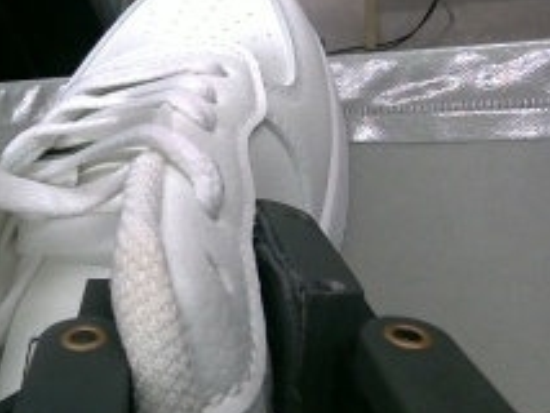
Which of the surface at (432, 99) and the surface at (525, 323) is the camera farther from?
Options: the surface at (525, 323) | the surface at (432, 99)
the surface at (432, 99)
Tell me how far into the scene the surface at (476, 37) sits, measured from the camera.
Options: 786 millimeters | 1385 millimeters
1385 millimeters
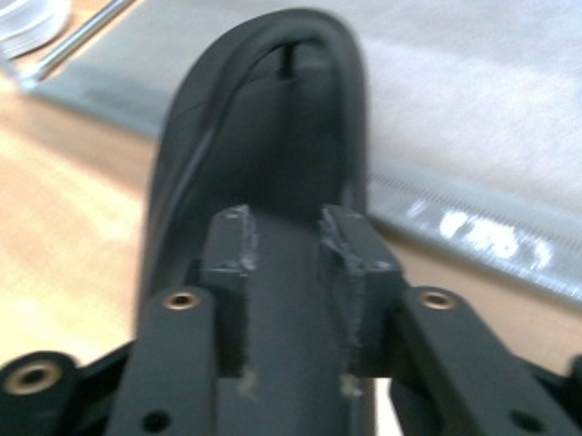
Which of the surface at (0, 62) and the slipper seen at (270, 109) is the camera farther from?
Options: the surface at (0, 62) | the slipper seen at (270, 109)
the surface at (0, 62)
Tell me how far into the scene the surface at (48, 44) sits, measured from the camera.
Options: 335 millimeters | 179 millimeters
335 millimeters
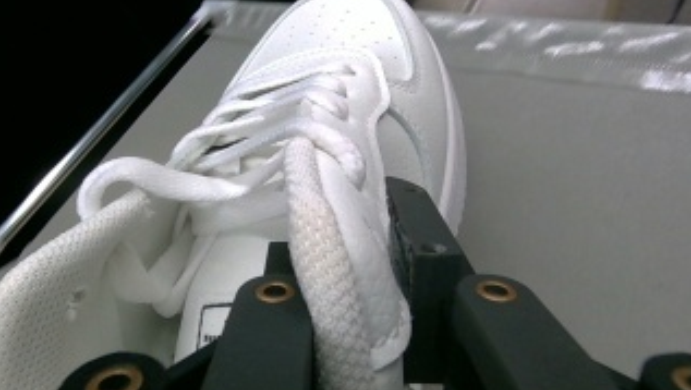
Which of the surface at (622, 7) and the surface at (498, 247) is the camera farther from?
Options: the surface at (622, 7) | the surface at (498, 247)
the surface at (622, 7)
Tell me how far into the scene the surface at (227, 38) sits, measured from the camera.
Options: 92 millimeters | 181 millimeters | 359 millimeters | 46 millimeters
359 millimeters
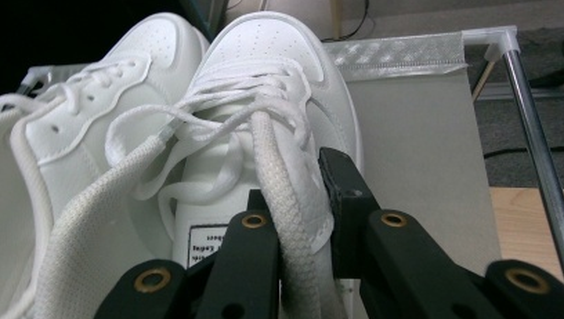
Which of the surface at (550, 36) and the surface at (436, 101) is the camera farther from?
Options: the surface at (550, 36) | the surface at (436, 101)
the surface at (550, 36)
Tell me how far into the scene the surface at (376, 116) sits, measured from the camera.
Options: 120 millimeters | 66 millimeters | 219 millimeters
219 millimeters
